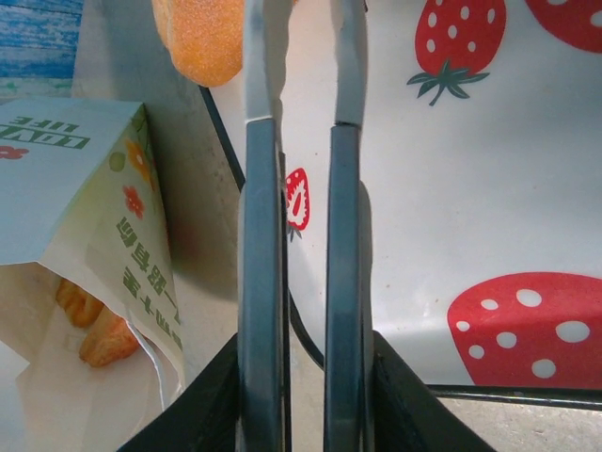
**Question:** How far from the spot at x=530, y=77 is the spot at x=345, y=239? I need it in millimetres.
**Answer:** Around 86 mm.

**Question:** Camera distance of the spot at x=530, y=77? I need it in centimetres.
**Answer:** Around 11.1 cm.

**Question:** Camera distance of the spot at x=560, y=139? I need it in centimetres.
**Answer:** Around 10.9 cm.

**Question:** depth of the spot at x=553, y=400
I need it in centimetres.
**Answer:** Around 11.6 cm.

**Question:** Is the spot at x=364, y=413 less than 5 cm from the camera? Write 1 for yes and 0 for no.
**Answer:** 0

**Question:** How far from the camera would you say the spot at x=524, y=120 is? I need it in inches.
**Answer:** Around 4.5 in.

